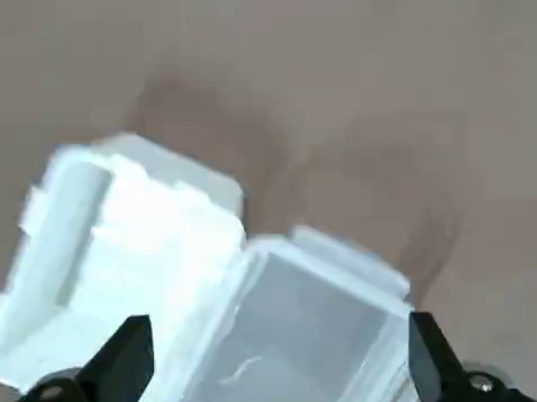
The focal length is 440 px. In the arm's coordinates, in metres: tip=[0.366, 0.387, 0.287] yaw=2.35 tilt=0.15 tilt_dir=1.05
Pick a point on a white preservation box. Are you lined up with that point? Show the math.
White preservation box: at (280, 330)
Spot straight below the gripper: (288, 145)
Gap right in the image ≈ -0.014 m
Gap up in the image ≈ -0.212 m
Image right, in the arm's axes = (cos(yaw), sin(yaw)) = (cos(2.35), sin(2.35)) = (-0.703, 0.711)
Image up, in the arm's axes = (-sin(yaw), cos(yaw)) = (-0.711, -0.703)
Move = gap right × image right + gap up × image up = -0.014 × (-0.703, 0.711) + (-0.212) × (-0.711, -0.703) = (0.161, 0.139) m
Target = tip + move = (0.366, 0.387) + (0.161, 0.139) = (0.527, 0.526) m
Distance to move = √(0.161² + 0.139²) = 0.213 m
Lined up (within 0.02 m)? 0.213 ≥ 0.02, so no
